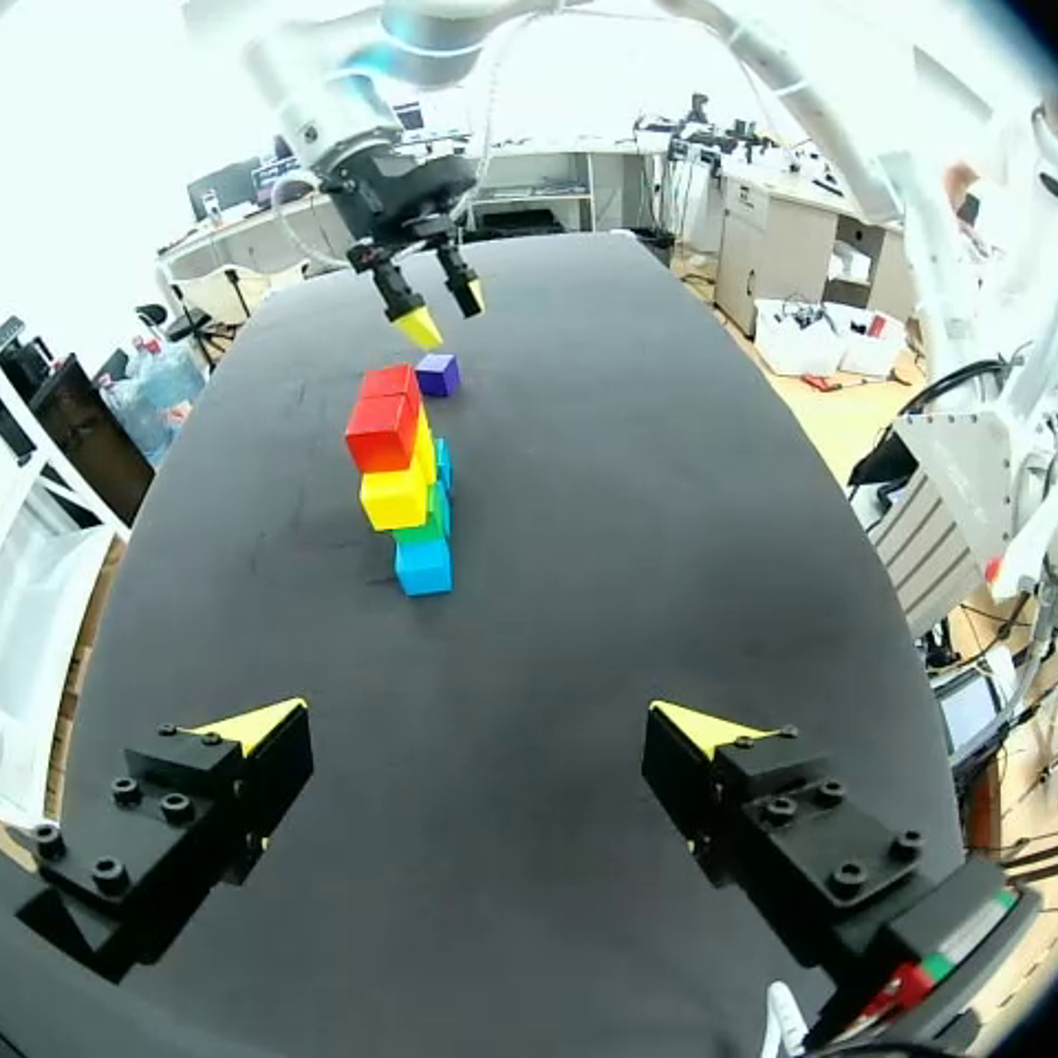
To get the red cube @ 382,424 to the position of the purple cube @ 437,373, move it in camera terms 14mm to the right, 95mm up and 178mm forward.
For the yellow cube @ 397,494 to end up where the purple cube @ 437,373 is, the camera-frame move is 6mm to the right, 132mm up and 167mm forward.
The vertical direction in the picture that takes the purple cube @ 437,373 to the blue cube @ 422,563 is down.
